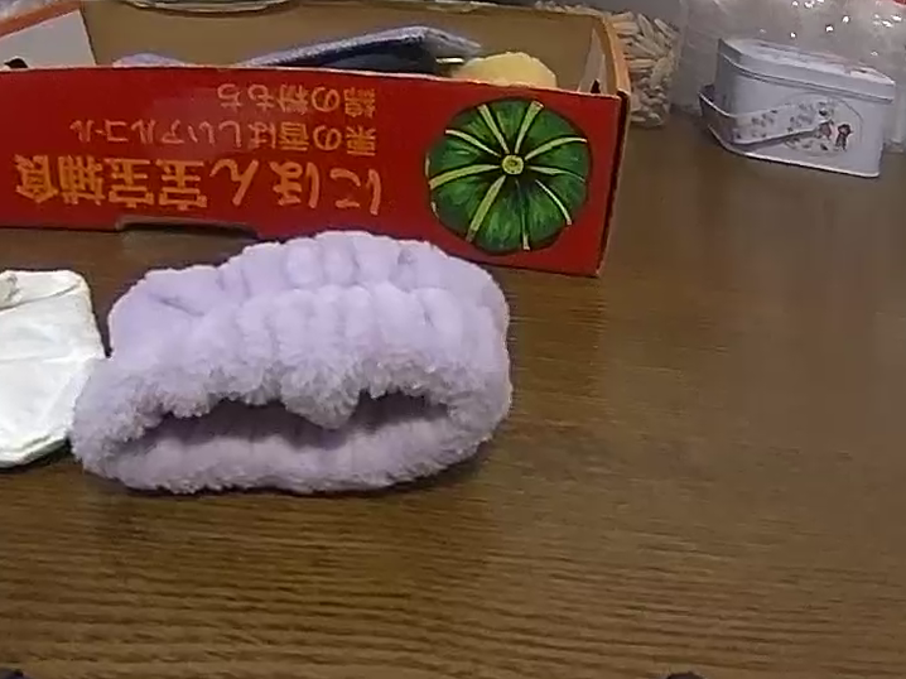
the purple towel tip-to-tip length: 0.089 m
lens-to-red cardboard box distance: 0.341 m
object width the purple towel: 0.059 m
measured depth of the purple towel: 0.191 m
